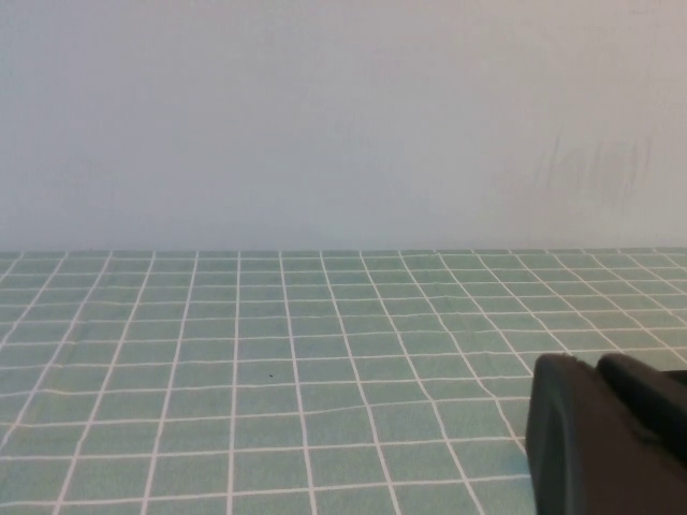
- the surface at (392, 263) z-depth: 755 mm.
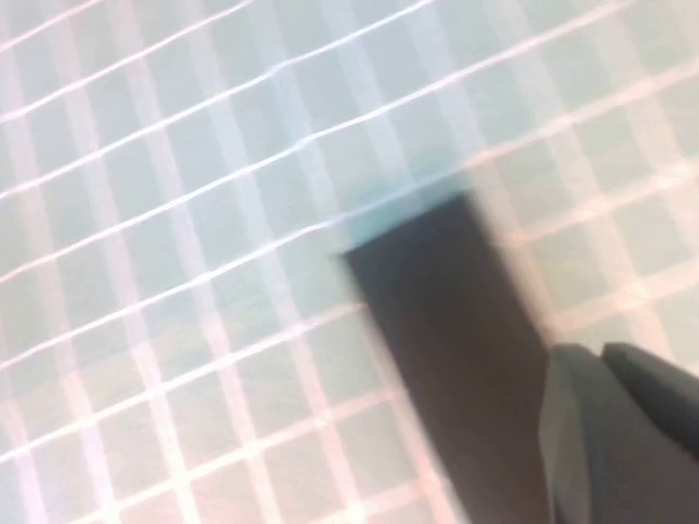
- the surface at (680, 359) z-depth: 323 mm.
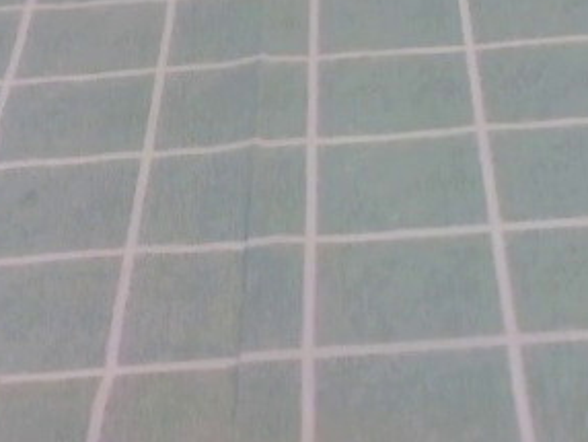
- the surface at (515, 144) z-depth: 397 mm.
